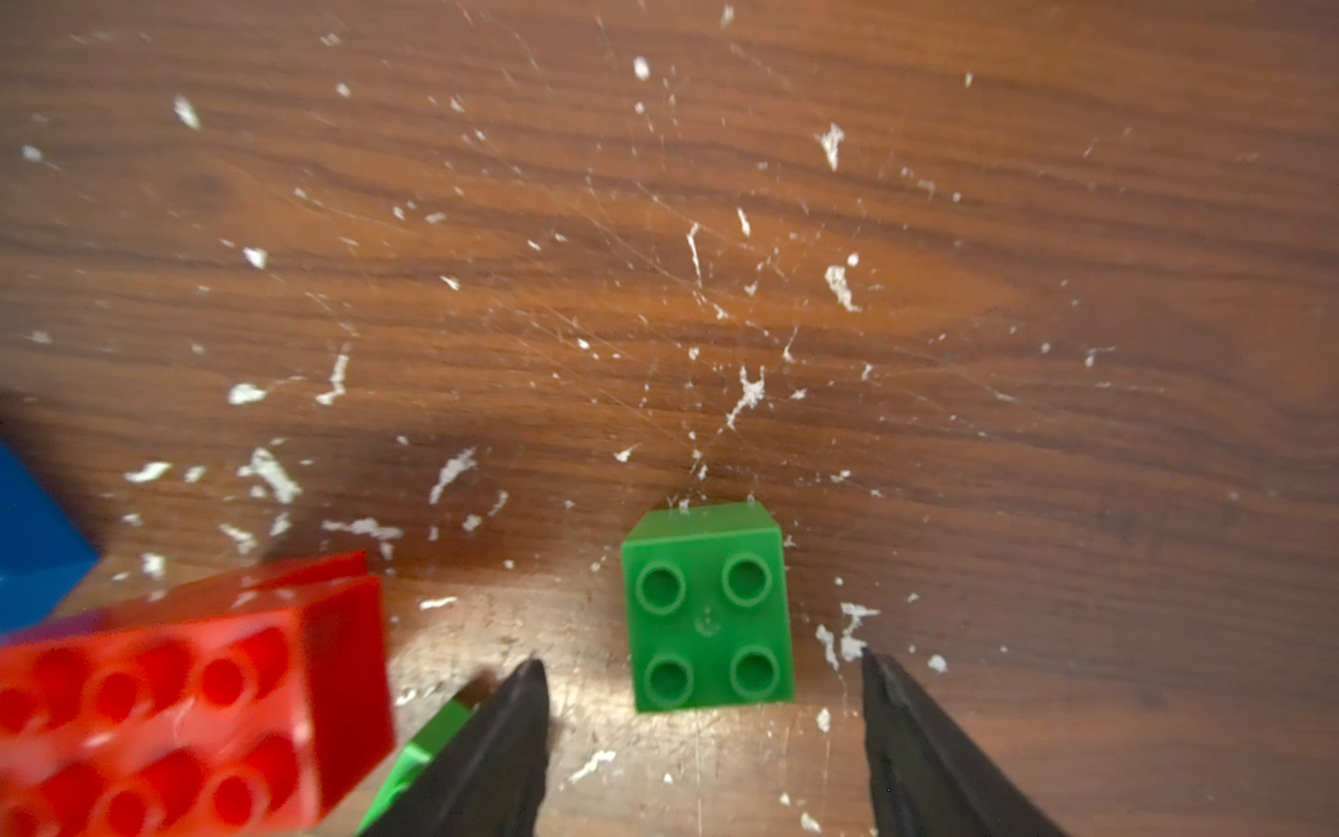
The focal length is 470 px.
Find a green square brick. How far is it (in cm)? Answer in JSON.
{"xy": [710, 609], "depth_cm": 8.7}
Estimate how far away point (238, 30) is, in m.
0.136
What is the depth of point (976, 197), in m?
0.127
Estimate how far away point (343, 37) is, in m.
0.135
